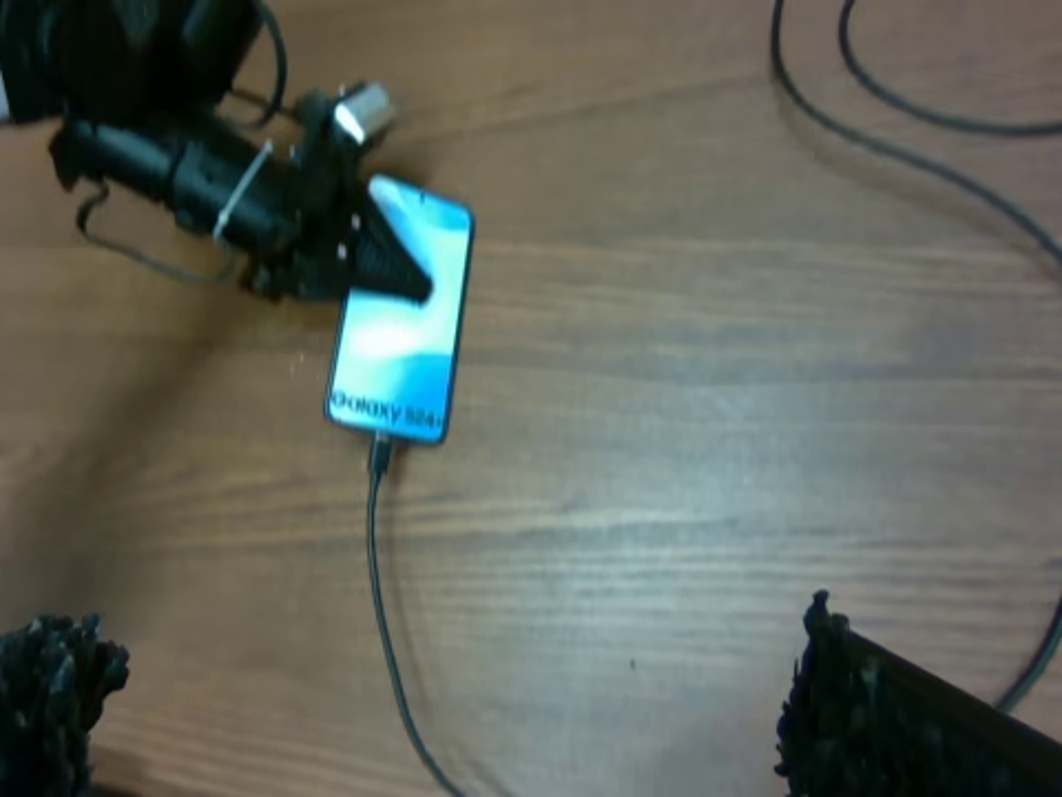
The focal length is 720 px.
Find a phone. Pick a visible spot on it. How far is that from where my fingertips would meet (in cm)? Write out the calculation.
Where the fingertips would meet: at (452, 659), depth ≈ 9.5 cm
Phone: at (399, 335), depth ≈ 43.3 cm
Ahead = object depth − fingertip depth = 43.3 − 9.5 = 33.8 cm
Right of the fingertips ≈ -3.2 cm
Down from the fingertips ≈ -7.1 cm
Straight-line distance = √(ahead² + right² + down²) = √(33.8² + (-3.2)² + (-7.1)²) = 34.7 cm
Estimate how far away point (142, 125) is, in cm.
35.4
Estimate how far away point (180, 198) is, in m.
0.375
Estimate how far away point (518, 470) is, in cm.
42.2
